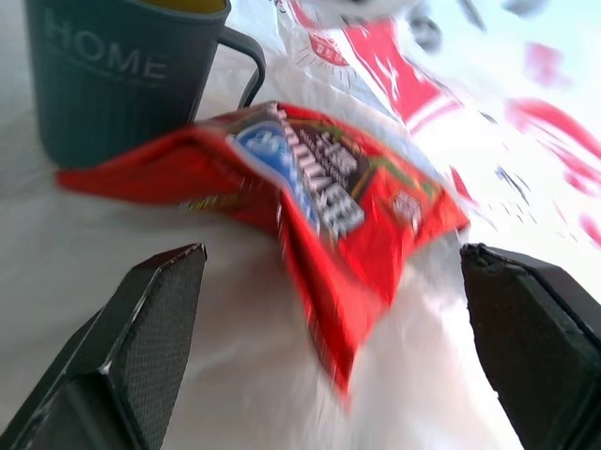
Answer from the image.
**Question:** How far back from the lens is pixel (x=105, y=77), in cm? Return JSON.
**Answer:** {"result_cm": 12.2}

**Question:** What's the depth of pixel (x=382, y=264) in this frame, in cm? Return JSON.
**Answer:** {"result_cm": 14.7}

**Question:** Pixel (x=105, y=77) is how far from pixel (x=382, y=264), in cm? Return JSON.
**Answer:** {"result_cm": 12.0}

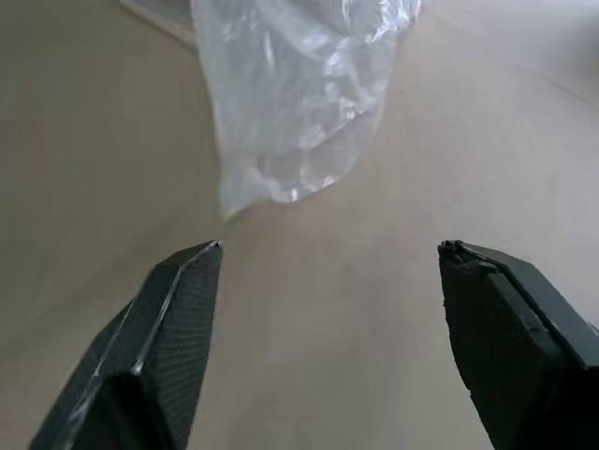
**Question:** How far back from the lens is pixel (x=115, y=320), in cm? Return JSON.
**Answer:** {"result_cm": 6.3}

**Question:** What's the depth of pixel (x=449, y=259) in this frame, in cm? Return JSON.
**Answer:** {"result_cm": 9.2}

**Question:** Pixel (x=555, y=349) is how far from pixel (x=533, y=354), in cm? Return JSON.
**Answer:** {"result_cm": 0.3}

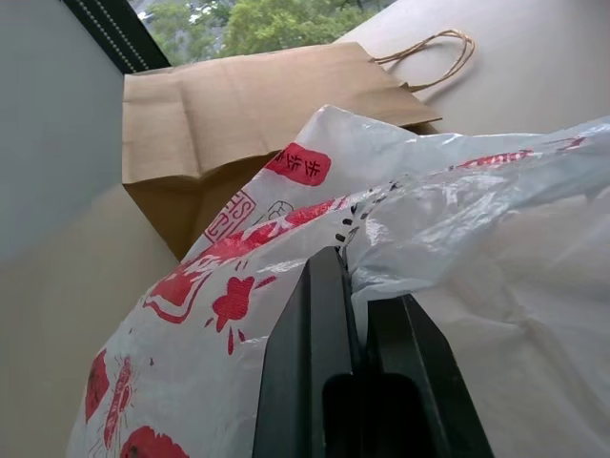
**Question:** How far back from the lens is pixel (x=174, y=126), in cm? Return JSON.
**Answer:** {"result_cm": 24.9}

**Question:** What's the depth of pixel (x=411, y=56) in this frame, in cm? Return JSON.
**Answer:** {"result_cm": 40.7}

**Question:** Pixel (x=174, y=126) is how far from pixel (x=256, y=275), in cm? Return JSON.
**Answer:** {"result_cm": 17.5}

